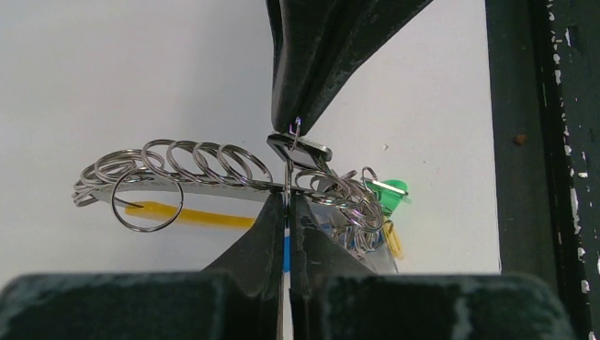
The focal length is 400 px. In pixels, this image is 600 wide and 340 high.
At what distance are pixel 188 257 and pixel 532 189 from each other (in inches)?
9.39

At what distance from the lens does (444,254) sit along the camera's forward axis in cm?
24.6

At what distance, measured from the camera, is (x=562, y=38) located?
0.888 ft

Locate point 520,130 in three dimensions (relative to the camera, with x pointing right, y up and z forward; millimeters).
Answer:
(153, 28, 276)

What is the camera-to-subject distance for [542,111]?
0.273 metres

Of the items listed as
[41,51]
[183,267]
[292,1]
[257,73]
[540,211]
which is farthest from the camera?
[41,51]

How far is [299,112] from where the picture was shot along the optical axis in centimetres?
12.8

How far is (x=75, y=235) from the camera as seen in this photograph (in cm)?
31.4

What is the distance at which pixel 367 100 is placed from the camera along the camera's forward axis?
0.292m

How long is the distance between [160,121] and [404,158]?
0.201 meters

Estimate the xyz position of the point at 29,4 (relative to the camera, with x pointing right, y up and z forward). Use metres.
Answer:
(-0.304, 0.186, 0.431)

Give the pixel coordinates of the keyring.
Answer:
[195,164]

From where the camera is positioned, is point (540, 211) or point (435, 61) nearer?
point (540, 211)

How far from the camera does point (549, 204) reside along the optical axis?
25.5cm

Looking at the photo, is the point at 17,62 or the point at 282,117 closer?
the point at 282,117

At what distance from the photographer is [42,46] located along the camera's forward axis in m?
0.401

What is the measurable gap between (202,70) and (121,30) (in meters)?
0.112

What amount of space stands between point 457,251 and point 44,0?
0.484 metres
